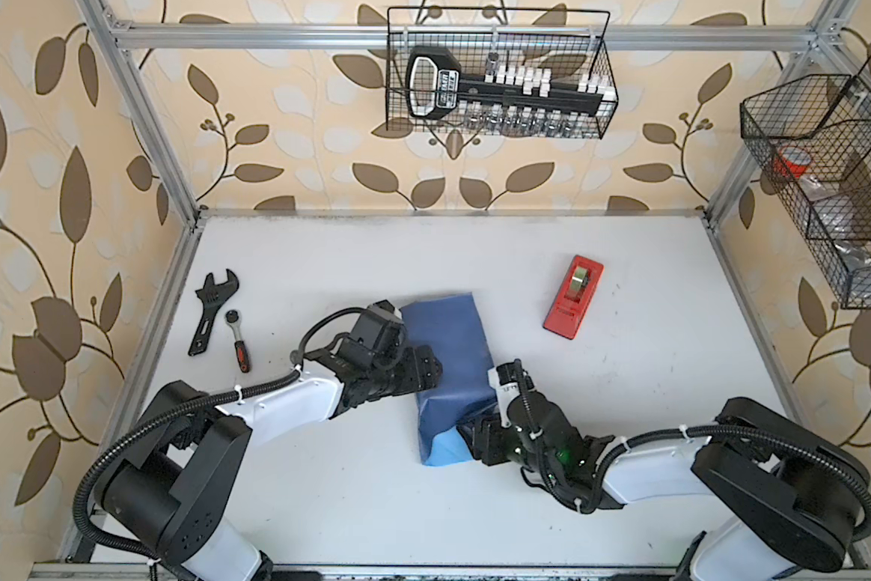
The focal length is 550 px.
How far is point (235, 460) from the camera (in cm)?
46.7
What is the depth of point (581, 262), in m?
1.053
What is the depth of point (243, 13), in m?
0.918
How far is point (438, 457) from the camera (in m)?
0.883
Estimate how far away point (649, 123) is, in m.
1.085
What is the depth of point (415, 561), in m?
0.796
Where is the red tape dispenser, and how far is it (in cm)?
(574, 293), 102.5 cm
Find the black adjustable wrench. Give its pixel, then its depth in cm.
(214, 292), 108.3 cm
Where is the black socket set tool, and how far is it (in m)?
(437, 84), 0.854 m
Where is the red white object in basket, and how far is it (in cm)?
(795, 165), 82.1 cm
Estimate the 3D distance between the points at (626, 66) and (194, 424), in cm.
90.7
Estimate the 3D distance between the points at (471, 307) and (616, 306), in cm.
29.9
